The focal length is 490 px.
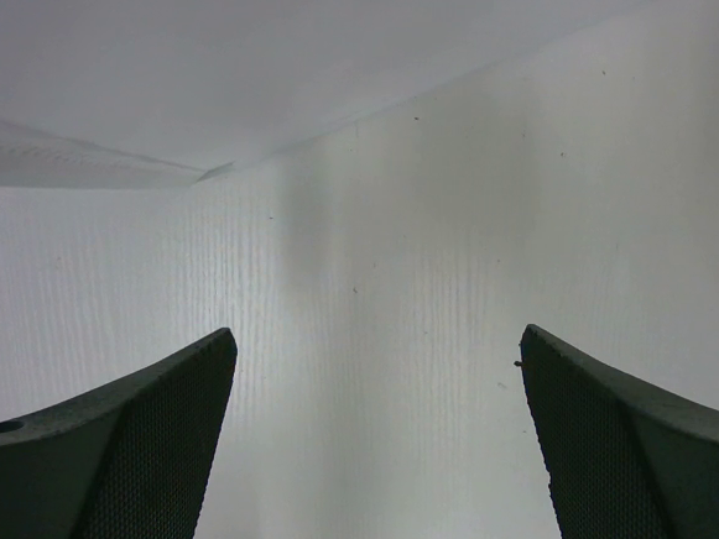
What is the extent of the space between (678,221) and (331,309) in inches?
9.56

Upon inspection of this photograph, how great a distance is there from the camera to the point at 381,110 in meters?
0.290

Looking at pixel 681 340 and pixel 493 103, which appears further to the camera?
pixel 681 340

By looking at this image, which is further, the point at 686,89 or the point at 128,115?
the point at 686,89

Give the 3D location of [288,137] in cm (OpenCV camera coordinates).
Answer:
(-4.1, -7.7, 28.6)

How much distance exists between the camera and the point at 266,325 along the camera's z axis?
30.0cm

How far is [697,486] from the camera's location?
0.063m

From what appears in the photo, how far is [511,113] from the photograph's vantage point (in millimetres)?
298

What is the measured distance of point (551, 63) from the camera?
29.6 cm

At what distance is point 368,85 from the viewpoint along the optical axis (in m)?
0.287

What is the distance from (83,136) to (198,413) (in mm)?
221

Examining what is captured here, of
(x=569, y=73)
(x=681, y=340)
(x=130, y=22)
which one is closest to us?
(x=130, y=22)

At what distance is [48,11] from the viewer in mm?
265

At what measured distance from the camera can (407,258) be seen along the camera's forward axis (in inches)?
11.96

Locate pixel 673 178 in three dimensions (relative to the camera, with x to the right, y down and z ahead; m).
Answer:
(0.211, -0.061, 0.315)

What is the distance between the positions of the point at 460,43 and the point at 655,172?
155 mm

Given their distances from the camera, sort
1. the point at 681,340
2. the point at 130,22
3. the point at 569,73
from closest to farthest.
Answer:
the point at 130,22 < the point at 569,73 < the point at 681,340

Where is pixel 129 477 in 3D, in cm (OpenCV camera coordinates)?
(-4.2, 3.8, 8.9)

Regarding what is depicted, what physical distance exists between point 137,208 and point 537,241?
0.805ft

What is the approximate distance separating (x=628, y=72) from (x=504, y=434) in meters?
0.252

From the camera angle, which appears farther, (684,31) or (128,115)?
(684,31)

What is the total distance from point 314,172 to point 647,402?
235 millimetres

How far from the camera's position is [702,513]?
0.063m
